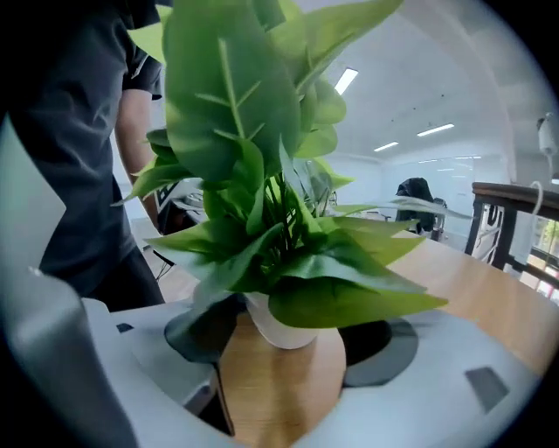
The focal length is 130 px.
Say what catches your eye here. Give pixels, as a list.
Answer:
- small white pot (278,328)

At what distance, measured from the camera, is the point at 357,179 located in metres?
4.603
